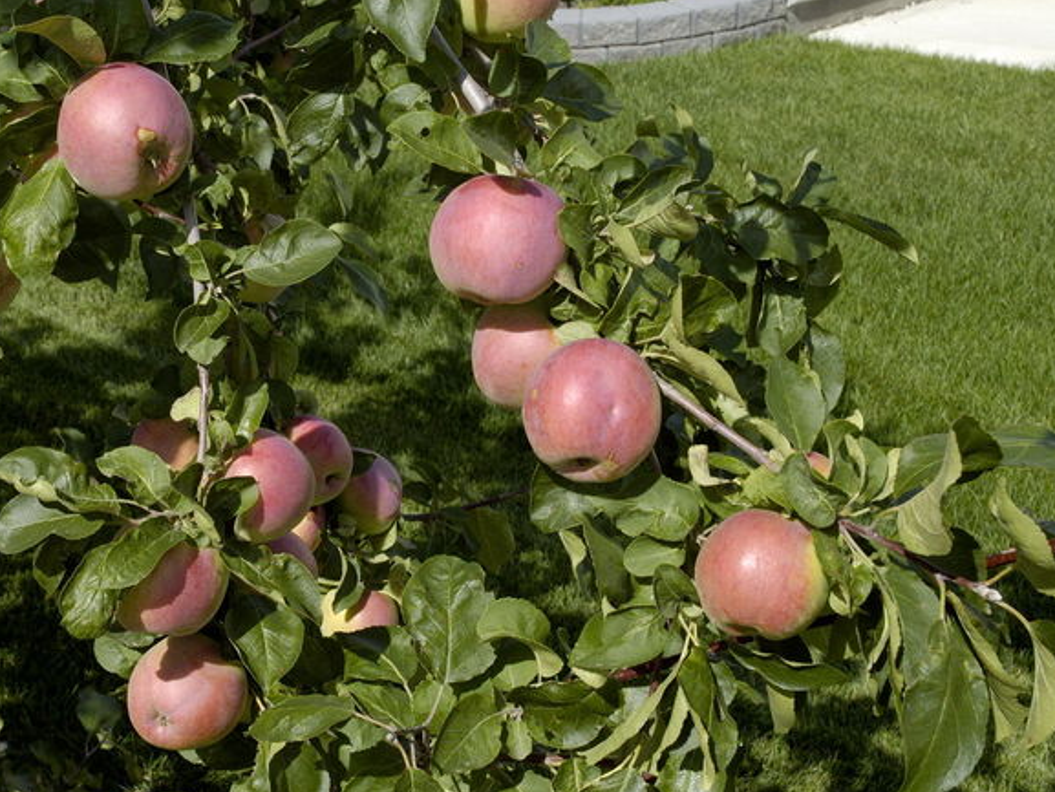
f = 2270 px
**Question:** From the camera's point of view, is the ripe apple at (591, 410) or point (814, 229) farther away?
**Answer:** point (814, 229)

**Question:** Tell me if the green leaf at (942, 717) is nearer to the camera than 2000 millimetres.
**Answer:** yes

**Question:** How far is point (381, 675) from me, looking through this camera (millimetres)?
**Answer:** 1210

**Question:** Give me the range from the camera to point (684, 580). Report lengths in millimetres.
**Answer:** 1141

